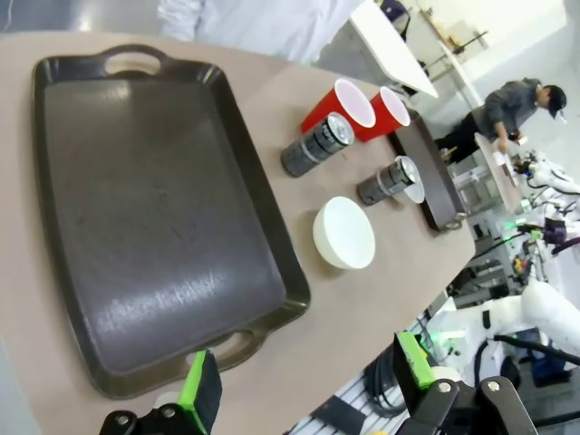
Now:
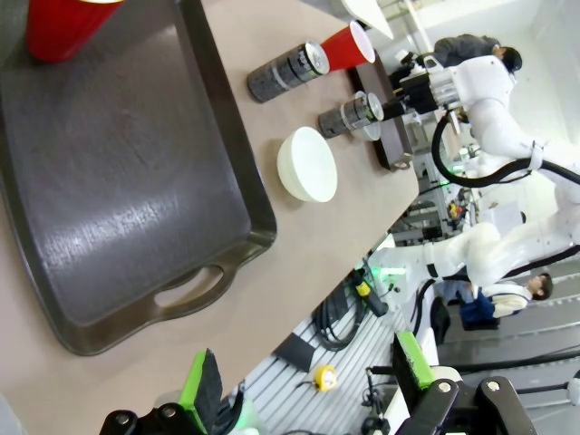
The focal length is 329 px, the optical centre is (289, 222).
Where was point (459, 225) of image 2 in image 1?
[525, 279]
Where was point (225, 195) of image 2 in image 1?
[259, 265]
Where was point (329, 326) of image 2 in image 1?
[382, 393]
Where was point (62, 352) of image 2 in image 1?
[96, 395]
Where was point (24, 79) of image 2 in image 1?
[70, 161]
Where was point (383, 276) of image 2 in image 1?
[443, 341]
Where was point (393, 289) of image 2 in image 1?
[453, 353]
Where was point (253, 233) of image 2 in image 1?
[287, 301]
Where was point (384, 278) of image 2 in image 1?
[444, 343]
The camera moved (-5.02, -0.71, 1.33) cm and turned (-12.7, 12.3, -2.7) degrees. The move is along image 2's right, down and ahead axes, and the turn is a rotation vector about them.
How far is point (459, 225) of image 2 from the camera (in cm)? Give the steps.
Match in image 1: (525, 279)
Lens distortion: too large to triangulate
Depth ≈ 234.1 cm
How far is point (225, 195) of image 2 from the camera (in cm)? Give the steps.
Match in image 1: (259, 265)
Lens distortion: small
With the camera's turn undone = (259, 265) rotated by (12.7, -12.3, 2.7) degrees = (185, 189)
Parallax in x = 185 − 225 = -40 px
Pixels from centre = 185 − 289 = -104 px
Depth = (focal length × move right − pixels from centre × move ahead) / parallax = (329 × (-5.02) − (-104) × 1.33) / (-40) = (-1651.58 − (-138.32)) / (-40) = -1513.26 / (-40) = 37.8 cm
